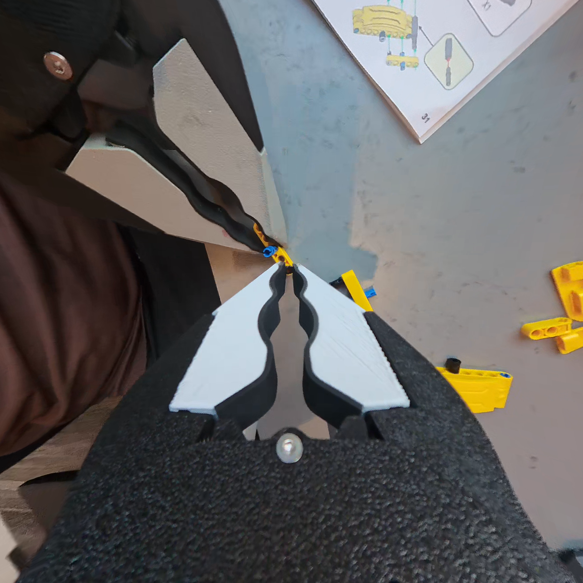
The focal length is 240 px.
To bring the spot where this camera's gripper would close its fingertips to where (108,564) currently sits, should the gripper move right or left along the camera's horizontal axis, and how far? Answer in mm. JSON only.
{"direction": "left", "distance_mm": 28}

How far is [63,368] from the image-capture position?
23.1cm

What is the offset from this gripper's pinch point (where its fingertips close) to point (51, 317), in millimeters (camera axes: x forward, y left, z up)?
(60, 208, -37)

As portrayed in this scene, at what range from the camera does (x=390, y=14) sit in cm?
12.0

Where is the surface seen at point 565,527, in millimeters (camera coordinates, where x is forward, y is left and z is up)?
(196, -219, -189)

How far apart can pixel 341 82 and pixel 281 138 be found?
1.66 inches

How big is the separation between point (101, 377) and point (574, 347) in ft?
1.358

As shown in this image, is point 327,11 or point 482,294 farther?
point 482,294

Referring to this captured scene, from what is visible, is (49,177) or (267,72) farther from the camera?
(267,72)

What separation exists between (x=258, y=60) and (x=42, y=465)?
7.288ft

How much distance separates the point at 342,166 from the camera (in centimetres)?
14.5

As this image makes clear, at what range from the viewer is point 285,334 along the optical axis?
0.597 ft

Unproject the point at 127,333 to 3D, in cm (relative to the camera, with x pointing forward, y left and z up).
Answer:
(28.7, 19.2, -4.9)

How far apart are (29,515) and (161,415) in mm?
2743

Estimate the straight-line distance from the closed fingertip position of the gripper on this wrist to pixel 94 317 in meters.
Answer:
0.222

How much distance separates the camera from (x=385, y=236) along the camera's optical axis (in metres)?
0.153

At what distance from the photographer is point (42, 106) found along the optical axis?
7.4 centimetres

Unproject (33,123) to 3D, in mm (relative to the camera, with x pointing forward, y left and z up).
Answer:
(76, 81, 53)

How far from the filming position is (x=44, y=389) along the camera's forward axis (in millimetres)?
228

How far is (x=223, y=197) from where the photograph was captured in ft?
0.547

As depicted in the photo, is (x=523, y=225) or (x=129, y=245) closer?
(x=523, y=225)

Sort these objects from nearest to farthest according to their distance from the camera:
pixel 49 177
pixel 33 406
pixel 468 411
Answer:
pixel 468 411 → pixel 49 177 → pixel 33 406

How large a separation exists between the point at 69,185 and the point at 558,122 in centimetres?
22.8

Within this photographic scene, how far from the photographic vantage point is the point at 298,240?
16.1 centimetres

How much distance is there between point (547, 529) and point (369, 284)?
0.255 m

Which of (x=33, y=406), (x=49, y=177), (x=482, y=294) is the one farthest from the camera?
(x=33, y=406)

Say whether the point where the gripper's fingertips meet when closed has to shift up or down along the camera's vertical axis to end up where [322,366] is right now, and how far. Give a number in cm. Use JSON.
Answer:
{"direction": "down", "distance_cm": 3.7}
